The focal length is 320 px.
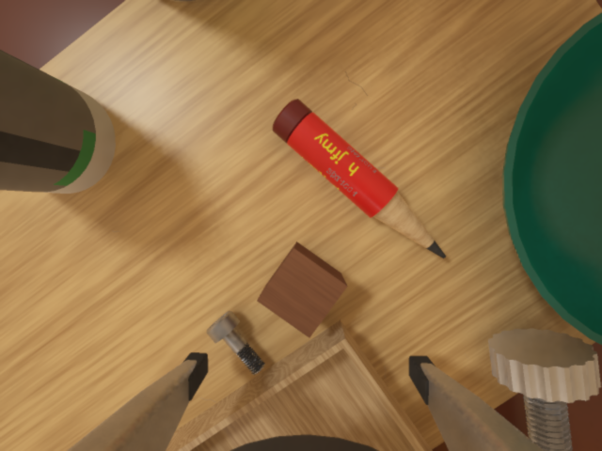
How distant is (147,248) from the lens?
0.538 ft

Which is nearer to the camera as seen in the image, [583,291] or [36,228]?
[583,291]

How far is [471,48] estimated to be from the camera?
0.507 ft

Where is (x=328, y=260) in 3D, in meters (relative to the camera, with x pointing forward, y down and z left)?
(0.162, 0.018, -0.014)

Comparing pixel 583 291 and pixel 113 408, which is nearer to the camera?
pixel 583 291

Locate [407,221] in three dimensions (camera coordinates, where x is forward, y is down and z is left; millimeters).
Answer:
(145, -2, -48)

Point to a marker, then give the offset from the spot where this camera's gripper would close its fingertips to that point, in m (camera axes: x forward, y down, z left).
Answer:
(349, 172), offset (-0.001, -0.084, -0.018)

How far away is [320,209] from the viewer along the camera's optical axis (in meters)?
0.161

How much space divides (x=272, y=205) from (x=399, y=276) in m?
0.072

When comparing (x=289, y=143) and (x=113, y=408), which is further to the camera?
(x=113, y=408)

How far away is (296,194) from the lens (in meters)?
0.161

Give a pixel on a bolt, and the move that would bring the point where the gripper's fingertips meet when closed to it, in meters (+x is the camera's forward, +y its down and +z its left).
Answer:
(235, 341), offset (0.012, -0.006, 0.034)

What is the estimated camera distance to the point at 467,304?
6.35 inches

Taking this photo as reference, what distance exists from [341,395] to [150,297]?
108 millimetres

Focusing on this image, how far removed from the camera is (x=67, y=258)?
166 mm

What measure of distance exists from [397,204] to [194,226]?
99 millimetres

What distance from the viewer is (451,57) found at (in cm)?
15.5

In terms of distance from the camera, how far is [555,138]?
152 mm

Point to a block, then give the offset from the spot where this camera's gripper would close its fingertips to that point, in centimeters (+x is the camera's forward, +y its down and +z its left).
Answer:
(303, 289), offset (-0.7, -3.4, 0.2)

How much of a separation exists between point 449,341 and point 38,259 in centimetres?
21.3
